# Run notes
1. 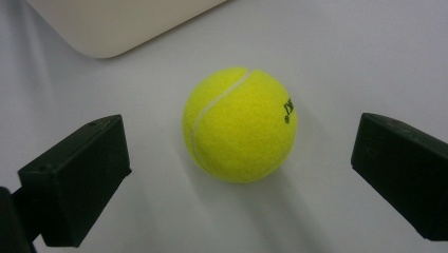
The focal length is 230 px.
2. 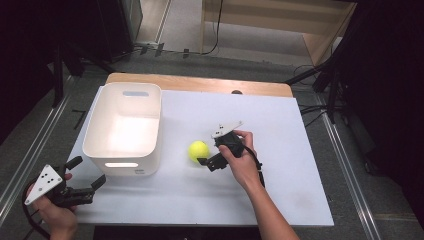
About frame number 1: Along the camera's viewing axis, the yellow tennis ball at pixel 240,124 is 0.108 metres out.
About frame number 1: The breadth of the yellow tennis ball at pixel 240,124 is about 0.061 metres.
